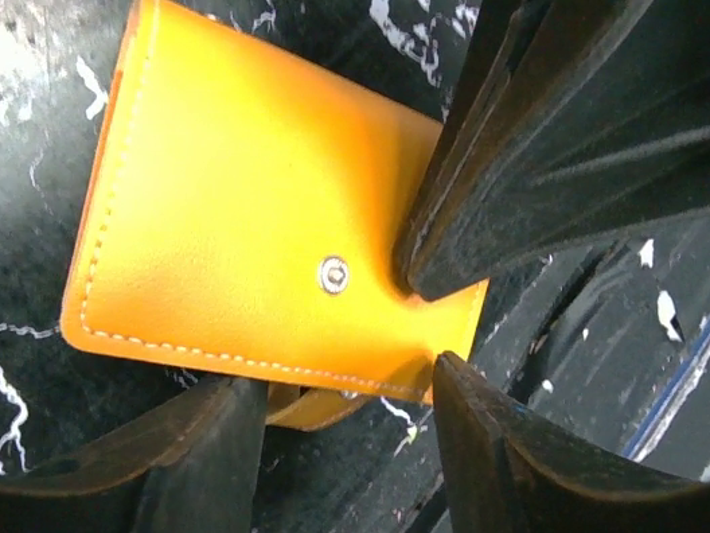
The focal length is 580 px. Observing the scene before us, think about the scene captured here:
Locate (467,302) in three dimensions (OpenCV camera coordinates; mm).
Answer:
(30, 10, 153)

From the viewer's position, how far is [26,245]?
0.128 metres

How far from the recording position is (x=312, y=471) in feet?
0.557

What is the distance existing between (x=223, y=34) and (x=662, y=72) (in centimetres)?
8.3

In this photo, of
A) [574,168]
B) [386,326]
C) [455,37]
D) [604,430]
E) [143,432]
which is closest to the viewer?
[143,432]

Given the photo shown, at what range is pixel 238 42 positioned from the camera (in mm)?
120

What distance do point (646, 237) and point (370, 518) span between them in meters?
0.161

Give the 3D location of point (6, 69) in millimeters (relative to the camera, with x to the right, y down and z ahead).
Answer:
(-73, -41, 123)

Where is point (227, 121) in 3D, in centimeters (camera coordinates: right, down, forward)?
(-2.5, -2.9, 11.7)

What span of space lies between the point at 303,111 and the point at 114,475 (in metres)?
0.084

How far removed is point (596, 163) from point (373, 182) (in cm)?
4.9

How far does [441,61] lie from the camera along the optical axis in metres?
0.178

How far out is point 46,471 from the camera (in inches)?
2.83

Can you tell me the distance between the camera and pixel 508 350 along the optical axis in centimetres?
20.7

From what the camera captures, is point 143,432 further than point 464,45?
No

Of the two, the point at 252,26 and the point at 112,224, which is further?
the point at 252,26

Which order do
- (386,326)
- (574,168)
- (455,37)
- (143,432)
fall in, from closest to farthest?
(143,432) → (574,168) → (386,326) → (455,37)

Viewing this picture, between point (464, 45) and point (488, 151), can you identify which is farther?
point (464, 45)

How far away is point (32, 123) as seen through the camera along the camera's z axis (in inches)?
4.98

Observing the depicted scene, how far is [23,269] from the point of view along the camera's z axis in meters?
0.128

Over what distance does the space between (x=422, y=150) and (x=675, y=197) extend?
57mm

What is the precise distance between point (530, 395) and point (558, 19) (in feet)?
0.515

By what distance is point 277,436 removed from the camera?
0.162 meters
